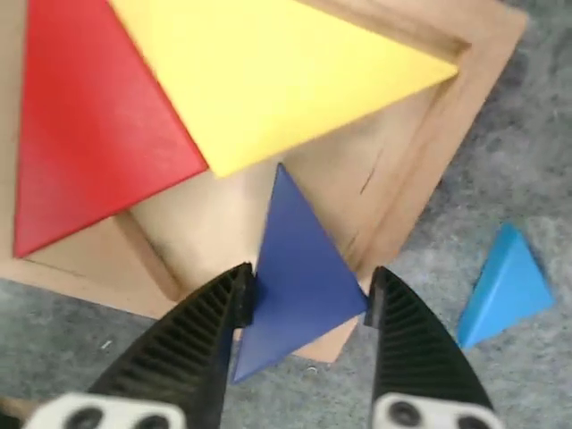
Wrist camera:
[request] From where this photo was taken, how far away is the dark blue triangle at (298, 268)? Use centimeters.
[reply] 11.5 cm.
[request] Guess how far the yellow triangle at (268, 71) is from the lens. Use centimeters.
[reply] 10.1 cm.
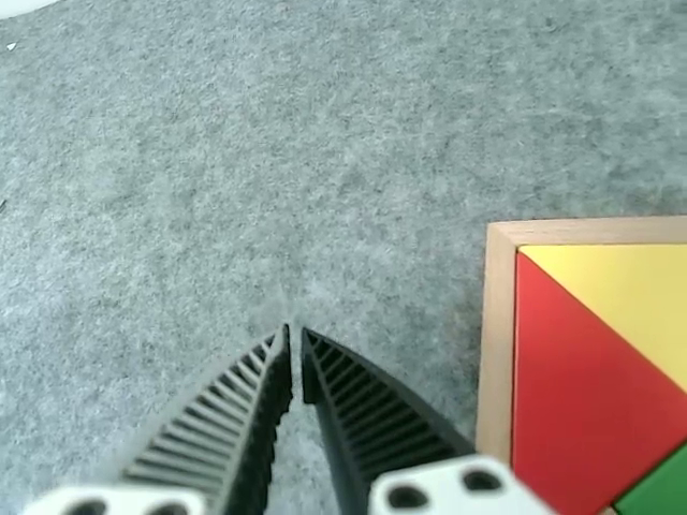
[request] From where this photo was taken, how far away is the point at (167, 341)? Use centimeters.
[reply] 18.8 cm.
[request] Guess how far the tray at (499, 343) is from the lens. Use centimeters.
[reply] 13.8 cm.
